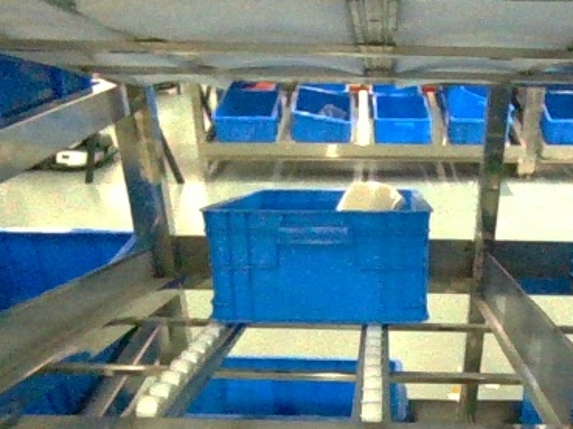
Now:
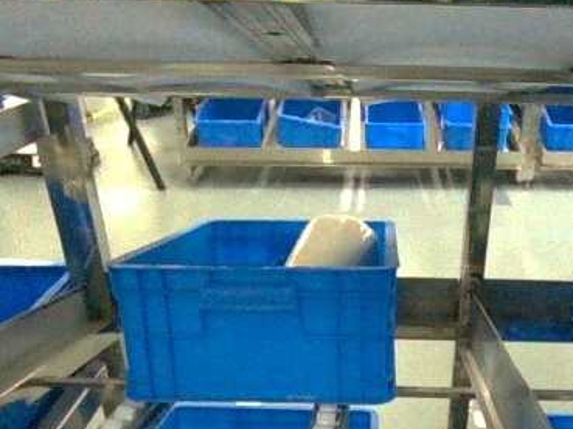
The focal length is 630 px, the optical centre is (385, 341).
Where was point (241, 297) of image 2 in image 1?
[308, 235]
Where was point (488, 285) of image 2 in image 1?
[498, 246]
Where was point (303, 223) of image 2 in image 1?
[339, 192]
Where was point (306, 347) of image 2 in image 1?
[358, 276]
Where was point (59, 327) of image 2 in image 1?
[135, 279]
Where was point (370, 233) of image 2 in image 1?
[400, 198]
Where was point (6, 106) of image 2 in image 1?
[97, 90]
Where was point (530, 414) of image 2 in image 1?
[537, 323]
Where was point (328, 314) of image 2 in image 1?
[376, 249]
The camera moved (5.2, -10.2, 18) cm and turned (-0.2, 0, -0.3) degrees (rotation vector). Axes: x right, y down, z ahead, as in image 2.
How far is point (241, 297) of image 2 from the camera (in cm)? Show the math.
Match in image 1: (308, 235)
Lens distortion: small
Without the rotation = (308, 235) rotated by (0.2, 0, 0.3) degrees = (309, 232)
Shift in x = 309 - 241 = 68 px
Pixels from centre = 309 - 385 = -76 px
Depth = (focal length * move right - pixels from centre * move ahead) / shift = (630 * 5.2 - (-76) * 18) / 68 = (3276 - (-1368)) / 68 = 4644 / 68 = 68.3 cm
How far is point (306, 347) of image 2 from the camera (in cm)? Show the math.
Match in image 1: (358, 276)
Lens distortion: small
Without the rotation = (358, 276) rotated by (0.2, 0, 0.3) degrees = (358, 274)
Shift in y = 274 - 347 = -73 px
Pixels from centre = 274 - 341 = -67 px
Depth = (focal length * move down - pixels from centre * move ahead) / shift = (630 * (-10.2) - (-67) * 18) / (-73) = (-6426 - (-1206)) / (-73) = -5220 / (-73) = 71.5 cm
